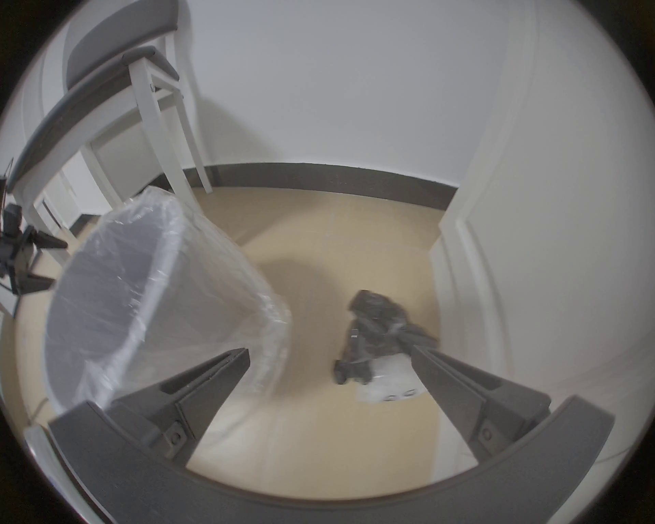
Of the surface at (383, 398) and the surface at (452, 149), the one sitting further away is the surface at (452, 149).
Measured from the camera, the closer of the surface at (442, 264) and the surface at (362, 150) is the surface at (442, 264).
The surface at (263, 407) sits 21.5 centimeters from the camera.
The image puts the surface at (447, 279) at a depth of 29.0 centimeters.
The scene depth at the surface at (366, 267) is 37.2 centimeters.
